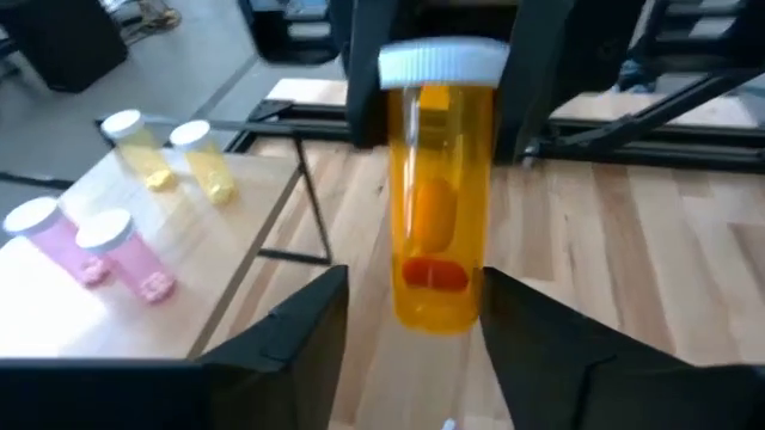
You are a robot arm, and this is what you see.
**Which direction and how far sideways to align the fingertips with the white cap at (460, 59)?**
Right 0.7 cm

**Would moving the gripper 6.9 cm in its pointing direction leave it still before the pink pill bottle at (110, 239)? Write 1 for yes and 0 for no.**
1

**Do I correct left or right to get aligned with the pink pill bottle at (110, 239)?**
Left

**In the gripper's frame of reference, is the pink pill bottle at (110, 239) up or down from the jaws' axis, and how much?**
Down 2.5 cm

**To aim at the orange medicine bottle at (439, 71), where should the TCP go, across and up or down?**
Right 0.2 cm, up 5.7 cm

